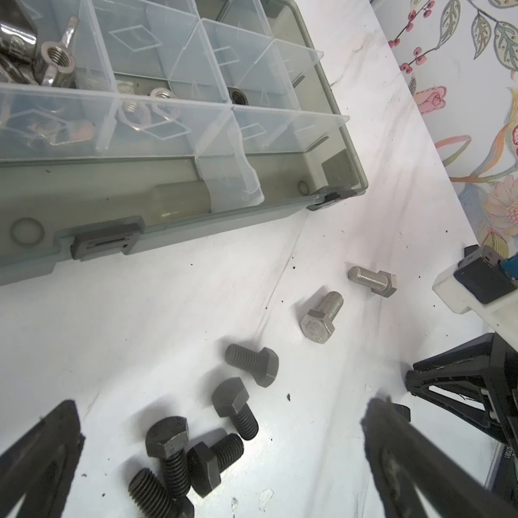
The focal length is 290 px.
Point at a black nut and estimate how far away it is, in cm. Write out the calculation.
Location: (165, 441)
Edge pixels: (146, 437), (187, 437)
Size in the image = 187 - 146 = 41 px
True size: about 2.2 cm
Distance = focal length * true size / size in the image = 290 * 2.2 / 41 = 15.6 cm
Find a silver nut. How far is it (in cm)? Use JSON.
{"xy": [315, 324], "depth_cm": 23.4}
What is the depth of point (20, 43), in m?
0.150
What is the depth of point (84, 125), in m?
0.153
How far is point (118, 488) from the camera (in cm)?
15.0
